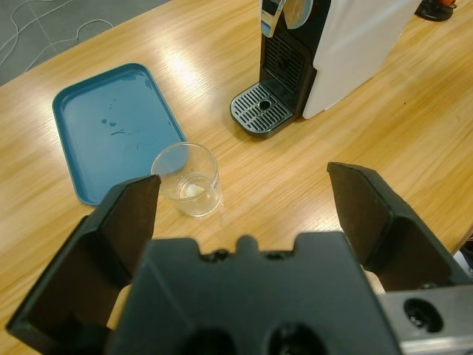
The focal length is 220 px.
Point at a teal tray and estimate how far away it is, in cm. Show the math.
Pixel: (111, 133)
Endpoints: (64, 155), (165, 101)
Size in pixels = √((165 − 64)² + (155 − 101)²) = 115 px
True size ≈ 17.5 cm
Distance = focal length × true size ÷ size in pixels = 220 × 17.5 ÷ 115 = 33.5 cm
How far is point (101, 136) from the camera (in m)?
0.35
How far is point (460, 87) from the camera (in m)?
0.39
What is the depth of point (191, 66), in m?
0.41
